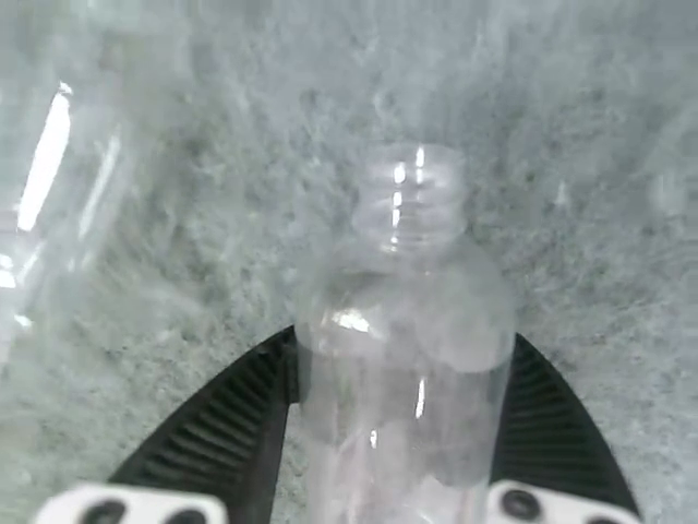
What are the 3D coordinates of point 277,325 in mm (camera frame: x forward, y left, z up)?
(131, 22, -17)

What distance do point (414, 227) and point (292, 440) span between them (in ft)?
0.227

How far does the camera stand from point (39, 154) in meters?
0.115

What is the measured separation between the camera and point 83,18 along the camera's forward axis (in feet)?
0.339

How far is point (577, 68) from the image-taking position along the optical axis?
10.5cm

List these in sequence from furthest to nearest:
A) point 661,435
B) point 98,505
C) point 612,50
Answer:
point 661,435 → point 612,50 → point 98,505

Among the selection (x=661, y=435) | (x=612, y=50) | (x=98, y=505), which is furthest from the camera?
(x=661, y=435)

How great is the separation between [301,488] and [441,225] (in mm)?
96

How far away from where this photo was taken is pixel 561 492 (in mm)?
79

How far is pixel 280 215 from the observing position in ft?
0.391

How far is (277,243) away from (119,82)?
0.049 metres

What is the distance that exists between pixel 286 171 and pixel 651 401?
0.387 feet

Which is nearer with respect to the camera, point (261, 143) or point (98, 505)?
point (98, 505)

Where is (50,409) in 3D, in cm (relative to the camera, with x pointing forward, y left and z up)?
(14.4, 9.0, -4.3)

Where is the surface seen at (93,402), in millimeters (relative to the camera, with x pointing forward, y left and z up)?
(142, 76, -40)

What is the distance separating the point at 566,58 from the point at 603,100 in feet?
0.041

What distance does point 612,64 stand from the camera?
0.342ft

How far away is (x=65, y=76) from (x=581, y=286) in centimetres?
13.0

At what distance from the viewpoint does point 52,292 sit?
129mm

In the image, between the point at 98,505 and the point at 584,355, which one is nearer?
the point at 98,505

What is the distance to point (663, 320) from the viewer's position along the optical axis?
5.04 inches

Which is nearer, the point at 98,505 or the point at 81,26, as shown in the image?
the point at 98,505

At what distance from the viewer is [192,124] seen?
0.111m
